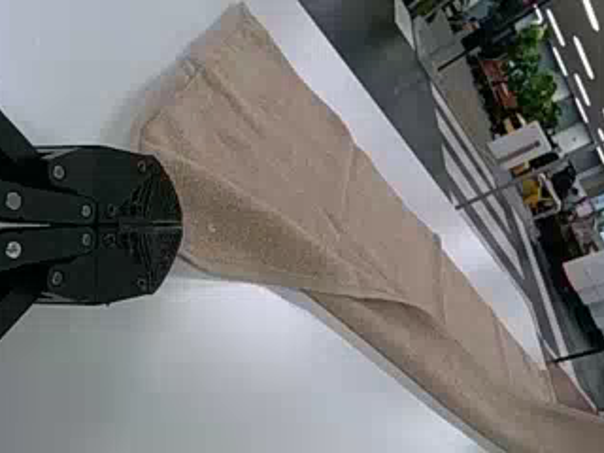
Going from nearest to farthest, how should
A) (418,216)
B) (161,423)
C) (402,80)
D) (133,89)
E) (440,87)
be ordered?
1. (161,423)
2. (133,89)
3. (418,216)
4. (402,80)
5. (440,87)

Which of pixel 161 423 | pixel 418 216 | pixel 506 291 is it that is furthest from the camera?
pixel 506 291

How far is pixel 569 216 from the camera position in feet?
25.319

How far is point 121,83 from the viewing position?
10.85 inches

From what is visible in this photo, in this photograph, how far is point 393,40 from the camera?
5.334 meters

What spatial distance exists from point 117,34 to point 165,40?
47mm

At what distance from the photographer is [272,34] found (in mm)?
482

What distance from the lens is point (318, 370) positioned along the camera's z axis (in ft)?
1.029

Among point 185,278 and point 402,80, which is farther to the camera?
point 402,80

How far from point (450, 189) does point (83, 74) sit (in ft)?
14.749

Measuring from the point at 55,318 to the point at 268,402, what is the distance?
0.138 meters

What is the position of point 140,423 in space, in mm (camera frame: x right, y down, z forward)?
(-80, 98, 205)

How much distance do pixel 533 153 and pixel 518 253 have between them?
2.130 m

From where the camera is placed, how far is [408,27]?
6794 millimetres

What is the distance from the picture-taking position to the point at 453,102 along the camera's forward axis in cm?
686.2

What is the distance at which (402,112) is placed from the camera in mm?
4230

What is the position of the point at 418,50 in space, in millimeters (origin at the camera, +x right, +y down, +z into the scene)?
(1867, -2834, 6443)

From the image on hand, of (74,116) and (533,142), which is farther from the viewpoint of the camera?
(533,142)

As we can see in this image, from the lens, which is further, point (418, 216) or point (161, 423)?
point (418, 216)

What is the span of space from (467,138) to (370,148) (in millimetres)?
6647

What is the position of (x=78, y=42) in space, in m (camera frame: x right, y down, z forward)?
(-0.141, -0.116, 0.261)

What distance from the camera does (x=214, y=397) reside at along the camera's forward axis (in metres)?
0.240

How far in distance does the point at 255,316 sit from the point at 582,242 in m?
9.026
